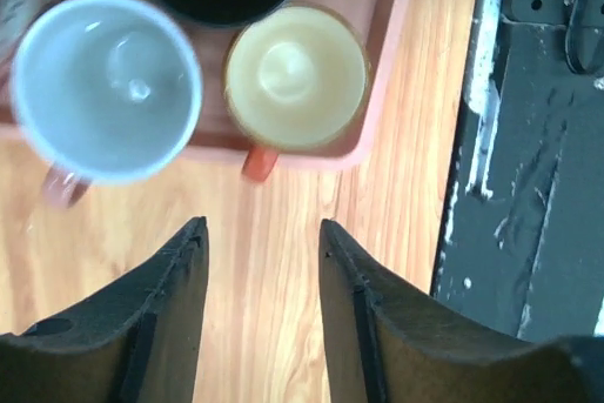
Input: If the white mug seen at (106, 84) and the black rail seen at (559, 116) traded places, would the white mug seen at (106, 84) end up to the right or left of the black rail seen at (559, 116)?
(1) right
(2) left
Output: (1)
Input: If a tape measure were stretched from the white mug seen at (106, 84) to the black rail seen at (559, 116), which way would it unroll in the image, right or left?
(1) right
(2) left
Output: (1)
